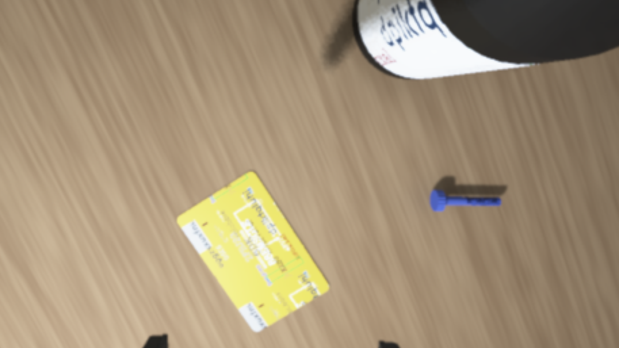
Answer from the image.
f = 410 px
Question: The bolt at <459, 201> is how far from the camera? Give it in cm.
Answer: 23.9 cm.

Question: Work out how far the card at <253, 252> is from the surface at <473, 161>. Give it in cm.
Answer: 13.7 cm.

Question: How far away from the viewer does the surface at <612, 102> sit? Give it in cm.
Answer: 24.6 cm.

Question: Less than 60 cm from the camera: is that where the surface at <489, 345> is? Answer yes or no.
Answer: Yes.

